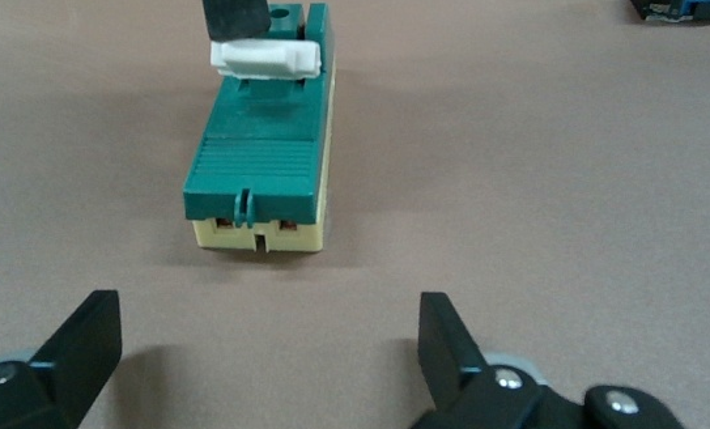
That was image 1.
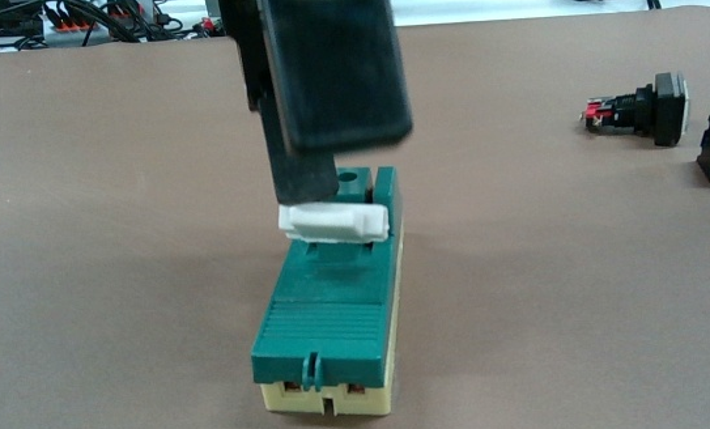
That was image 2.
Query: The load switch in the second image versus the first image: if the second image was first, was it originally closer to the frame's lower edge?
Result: Yes
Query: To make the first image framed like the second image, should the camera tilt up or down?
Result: Up
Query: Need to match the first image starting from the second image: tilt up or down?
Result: Down
